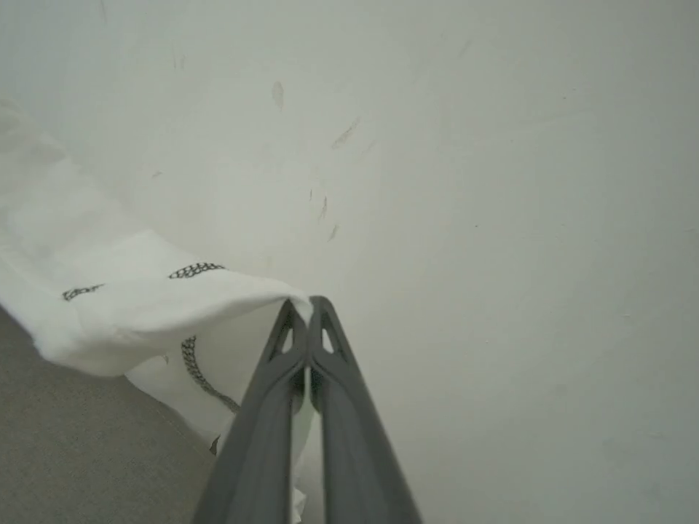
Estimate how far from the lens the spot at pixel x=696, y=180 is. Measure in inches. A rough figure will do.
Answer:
8 inches
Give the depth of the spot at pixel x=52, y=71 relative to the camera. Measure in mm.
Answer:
318 millimeters
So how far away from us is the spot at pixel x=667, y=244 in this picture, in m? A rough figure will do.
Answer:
0.21 meters
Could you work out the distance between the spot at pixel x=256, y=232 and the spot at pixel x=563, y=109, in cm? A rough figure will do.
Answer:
22 centimeters
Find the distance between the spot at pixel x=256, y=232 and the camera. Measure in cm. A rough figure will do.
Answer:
30 centimeters
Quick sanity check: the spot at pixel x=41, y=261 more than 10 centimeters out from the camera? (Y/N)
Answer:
Y
